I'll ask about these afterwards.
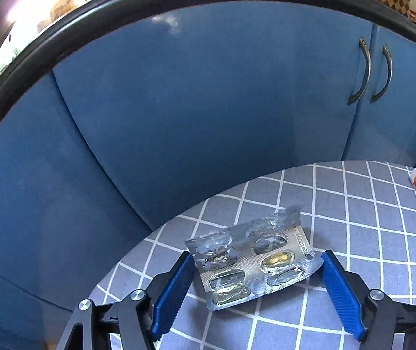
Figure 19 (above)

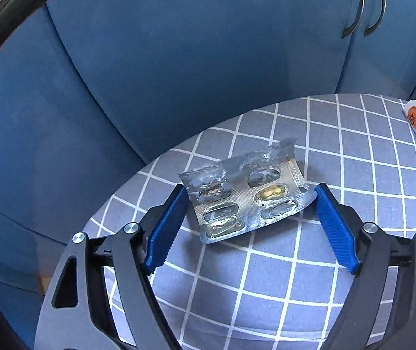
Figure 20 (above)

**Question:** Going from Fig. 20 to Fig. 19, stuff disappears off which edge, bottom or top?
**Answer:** bottom

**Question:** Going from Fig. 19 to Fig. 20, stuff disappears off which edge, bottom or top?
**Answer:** top

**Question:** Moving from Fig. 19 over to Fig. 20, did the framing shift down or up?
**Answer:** down

